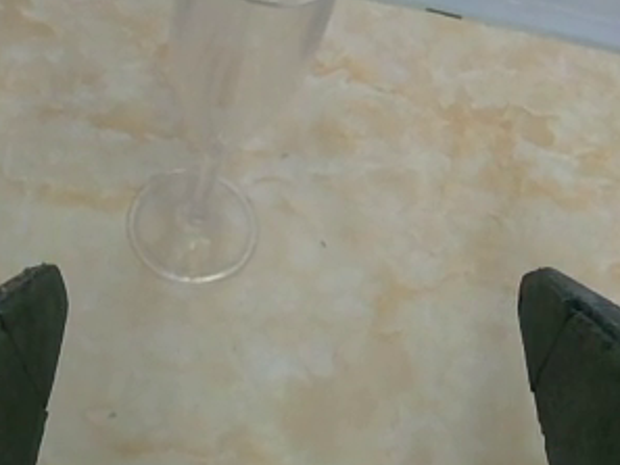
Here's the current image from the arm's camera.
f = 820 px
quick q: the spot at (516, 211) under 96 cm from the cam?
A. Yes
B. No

A. Yes

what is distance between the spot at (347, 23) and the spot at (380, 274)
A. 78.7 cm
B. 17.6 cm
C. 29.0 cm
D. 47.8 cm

B. 17.6 cm

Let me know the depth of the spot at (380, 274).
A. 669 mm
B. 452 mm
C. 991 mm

B. 452 mm

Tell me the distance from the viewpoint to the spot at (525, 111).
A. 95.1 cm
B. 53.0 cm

B. 53.0 cm

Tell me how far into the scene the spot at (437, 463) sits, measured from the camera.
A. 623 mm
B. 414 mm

B. 414 mm

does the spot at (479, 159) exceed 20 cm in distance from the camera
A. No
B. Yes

B. Yes

